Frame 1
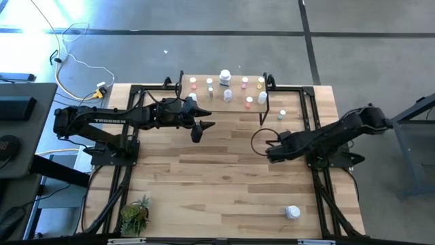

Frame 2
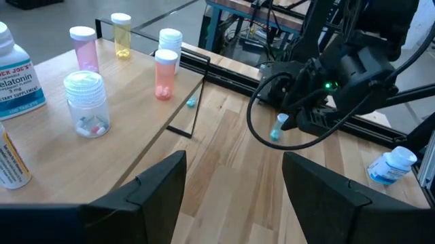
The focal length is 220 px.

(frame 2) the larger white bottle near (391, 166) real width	0.057 m
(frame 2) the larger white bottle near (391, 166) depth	0.445 m
